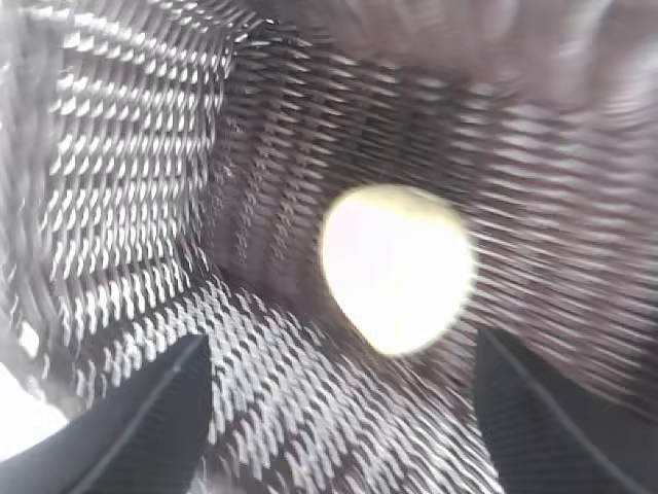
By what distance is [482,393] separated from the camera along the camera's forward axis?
11.6 centimetres

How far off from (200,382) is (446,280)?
10.7cm

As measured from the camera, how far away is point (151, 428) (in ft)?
0.29

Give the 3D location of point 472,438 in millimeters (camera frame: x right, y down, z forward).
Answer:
(51, 74, 192)

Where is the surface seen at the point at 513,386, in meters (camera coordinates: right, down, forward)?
(0.034, 0.028, 0.099)

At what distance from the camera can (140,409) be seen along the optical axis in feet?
0.28

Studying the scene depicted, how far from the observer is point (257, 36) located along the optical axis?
0.21 meters

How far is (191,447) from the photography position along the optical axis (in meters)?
0.11

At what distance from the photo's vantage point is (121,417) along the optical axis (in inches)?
3.28

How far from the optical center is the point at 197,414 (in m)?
0.11

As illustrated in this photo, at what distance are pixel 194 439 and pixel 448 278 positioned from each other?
0.367 feet

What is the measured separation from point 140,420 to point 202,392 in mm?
31

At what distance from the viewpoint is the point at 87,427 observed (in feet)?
0.26

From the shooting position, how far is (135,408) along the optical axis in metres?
0.09

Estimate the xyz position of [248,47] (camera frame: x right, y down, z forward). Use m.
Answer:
(-0.034, -0.075, 0.213)
